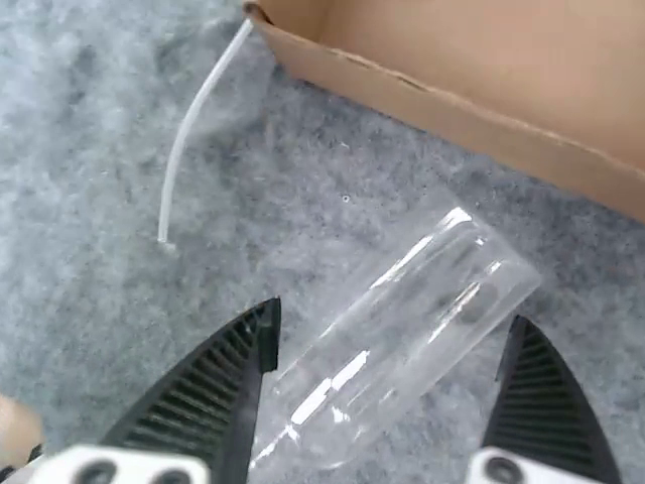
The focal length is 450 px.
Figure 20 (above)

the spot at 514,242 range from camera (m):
0.161
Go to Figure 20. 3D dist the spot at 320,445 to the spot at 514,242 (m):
0.104
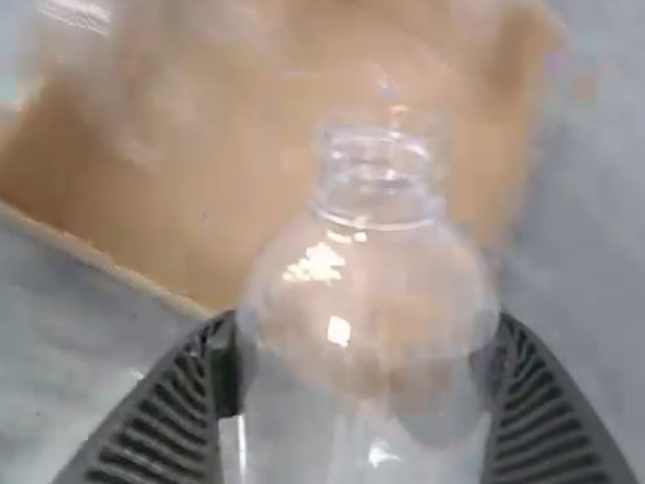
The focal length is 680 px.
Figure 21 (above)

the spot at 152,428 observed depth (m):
0.100
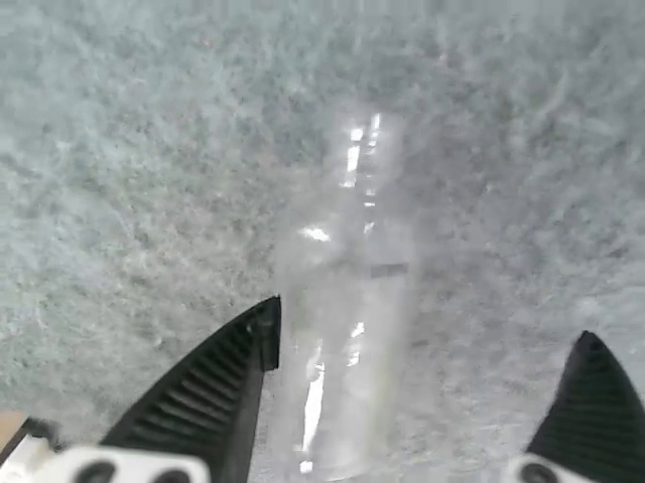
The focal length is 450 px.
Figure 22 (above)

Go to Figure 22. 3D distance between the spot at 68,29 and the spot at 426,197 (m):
0.112
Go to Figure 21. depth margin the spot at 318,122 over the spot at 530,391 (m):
0.210
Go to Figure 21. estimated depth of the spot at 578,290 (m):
0.277
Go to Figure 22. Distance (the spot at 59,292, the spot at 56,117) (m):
0.067
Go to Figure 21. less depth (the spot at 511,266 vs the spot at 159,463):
spot at 159,463
